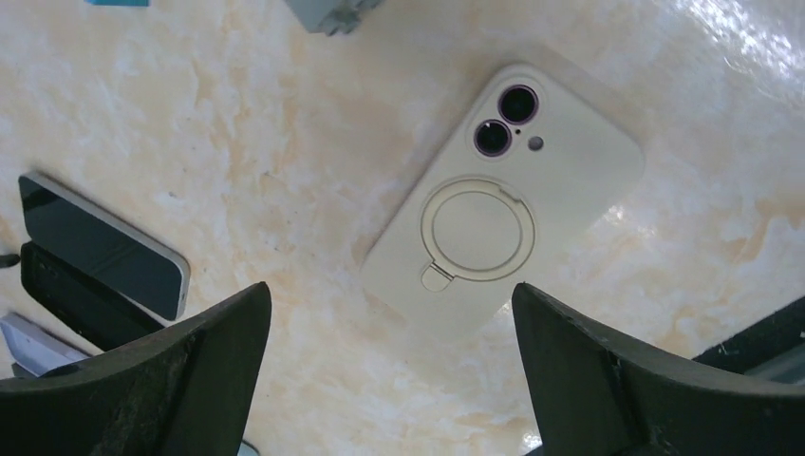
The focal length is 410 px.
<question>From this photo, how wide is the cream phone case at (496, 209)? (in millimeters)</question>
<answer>75 mm.</answer>
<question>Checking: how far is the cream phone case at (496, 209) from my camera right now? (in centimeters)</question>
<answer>19.8 cm.</answer>
